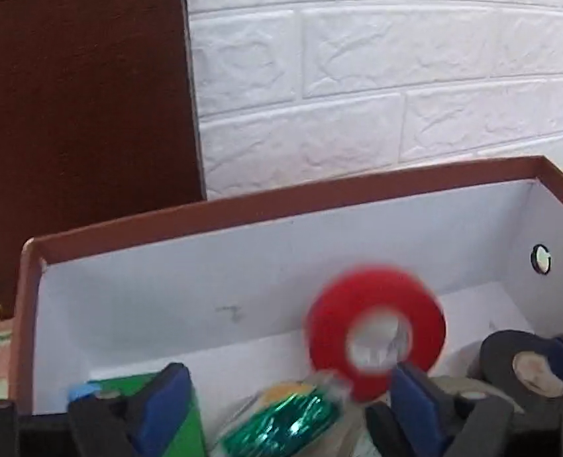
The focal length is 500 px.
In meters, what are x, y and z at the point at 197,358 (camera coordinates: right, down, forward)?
(-0.050, 0.076, 0.281)

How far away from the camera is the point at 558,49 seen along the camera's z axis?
0.43m

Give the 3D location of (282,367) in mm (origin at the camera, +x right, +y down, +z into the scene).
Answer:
(0, 81, 279)

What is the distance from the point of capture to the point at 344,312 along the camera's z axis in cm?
23.6

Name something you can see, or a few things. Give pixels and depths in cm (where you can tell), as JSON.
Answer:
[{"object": "green foil packet", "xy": [281, 431]}, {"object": "red tape roll", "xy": [377, 330], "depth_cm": 23.7}, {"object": "green box", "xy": [182, 451]}, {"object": "black tape roll", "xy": [520, 365], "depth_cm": 24.2}, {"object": "white brick wall", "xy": [367, 27], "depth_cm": 34.8}]

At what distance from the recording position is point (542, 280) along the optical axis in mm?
276

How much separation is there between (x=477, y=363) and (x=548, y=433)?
178 millimetres

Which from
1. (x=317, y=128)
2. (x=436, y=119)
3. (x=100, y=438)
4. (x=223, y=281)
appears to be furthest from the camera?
(x=436, y=119)

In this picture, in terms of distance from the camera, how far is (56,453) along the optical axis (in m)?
0.09

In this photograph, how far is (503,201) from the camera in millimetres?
273

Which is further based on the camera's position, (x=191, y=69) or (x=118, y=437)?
(x=191, y=69)

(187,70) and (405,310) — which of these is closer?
(405,310)

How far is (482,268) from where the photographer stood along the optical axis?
311 mm

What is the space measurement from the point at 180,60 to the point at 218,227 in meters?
0.12

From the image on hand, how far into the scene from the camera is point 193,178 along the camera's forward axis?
0.33m

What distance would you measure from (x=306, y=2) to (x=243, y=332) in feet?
0.74

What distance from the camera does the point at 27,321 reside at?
0.18m

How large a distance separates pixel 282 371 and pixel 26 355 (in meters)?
0.15
